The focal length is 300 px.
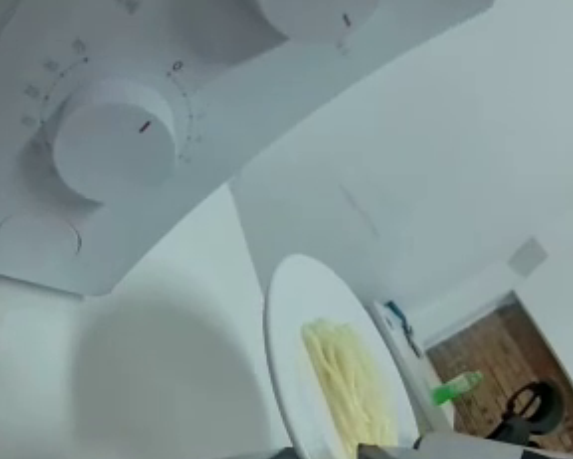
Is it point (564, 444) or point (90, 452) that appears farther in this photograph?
point (564, 444)

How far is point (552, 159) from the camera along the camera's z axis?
0.903 m

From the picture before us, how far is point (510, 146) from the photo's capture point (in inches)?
31.40

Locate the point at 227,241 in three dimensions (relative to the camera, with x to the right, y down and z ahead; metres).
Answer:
(-0.075, 0.014, 0.389)

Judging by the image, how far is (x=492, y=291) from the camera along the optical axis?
1469 mm

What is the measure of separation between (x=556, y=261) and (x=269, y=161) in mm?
1748

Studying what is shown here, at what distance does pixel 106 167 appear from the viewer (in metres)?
0.103

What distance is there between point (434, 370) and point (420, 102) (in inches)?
63.22

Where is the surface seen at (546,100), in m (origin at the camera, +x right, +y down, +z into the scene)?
(0.718, -0.420, 0.687)

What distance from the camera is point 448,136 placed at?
0.715 metres

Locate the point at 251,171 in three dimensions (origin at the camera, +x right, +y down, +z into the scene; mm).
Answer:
(-72, -119, 637)

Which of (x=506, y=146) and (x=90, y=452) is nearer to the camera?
(x=90, y=452)

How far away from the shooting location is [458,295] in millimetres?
1561

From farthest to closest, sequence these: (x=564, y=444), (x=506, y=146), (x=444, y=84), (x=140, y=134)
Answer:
(x=564, y=444)
(x=506, y=146)
(x=444, y=84)
(x=140, y=134)

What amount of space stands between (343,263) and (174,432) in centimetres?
89.2

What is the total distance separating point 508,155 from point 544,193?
482mm

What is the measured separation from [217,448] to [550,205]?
168.3cm

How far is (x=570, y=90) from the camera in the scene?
2.206 ft

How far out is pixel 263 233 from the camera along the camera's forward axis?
0.781 m

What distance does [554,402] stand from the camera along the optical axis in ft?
1.766

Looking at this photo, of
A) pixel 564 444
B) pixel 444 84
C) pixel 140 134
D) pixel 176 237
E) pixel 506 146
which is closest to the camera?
pixel 140 134

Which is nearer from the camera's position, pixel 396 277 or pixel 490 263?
pixel 396 277

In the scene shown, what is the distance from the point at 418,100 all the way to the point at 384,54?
61.0 cm
